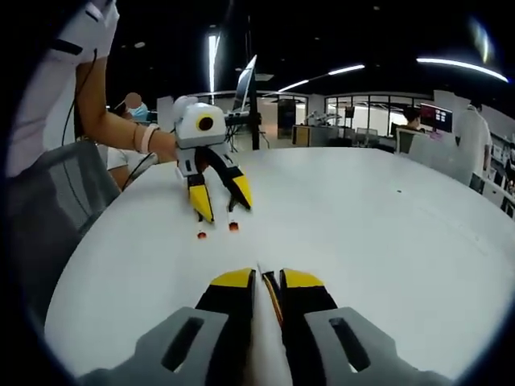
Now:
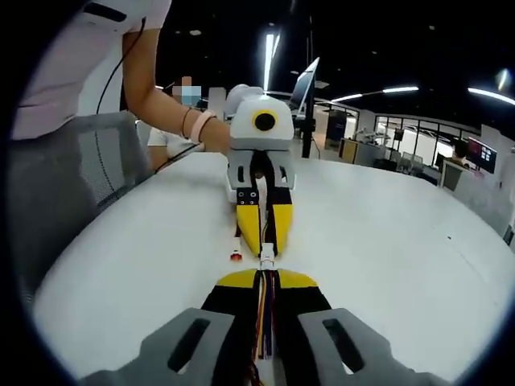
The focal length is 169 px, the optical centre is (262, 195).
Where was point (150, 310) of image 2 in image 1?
[145, 292]
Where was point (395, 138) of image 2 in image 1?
[346, 116]
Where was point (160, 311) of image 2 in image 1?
[153, 290]
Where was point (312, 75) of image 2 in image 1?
[251, 73]
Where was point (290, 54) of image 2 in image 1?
[233, 52]
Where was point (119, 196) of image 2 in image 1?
[96, 217]
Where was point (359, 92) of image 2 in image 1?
[305, 79]
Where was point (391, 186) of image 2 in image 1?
[340, 159]
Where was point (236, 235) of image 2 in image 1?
[199, 220]
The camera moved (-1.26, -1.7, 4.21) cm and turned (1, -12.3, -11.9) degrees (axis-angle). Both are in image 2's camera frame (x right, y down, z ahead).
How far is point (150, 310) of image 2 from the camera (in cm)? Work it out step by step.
Same point in image 1: (145, 292)
Lens distortion: too large to triangulate
Depth ≈ 8.0 cm
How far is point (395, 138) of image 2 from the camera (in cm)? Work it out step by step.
Same point in image 1: (346, 116)
Lens distortion: too large to triangulate
Depth ≈ 323.9 cm
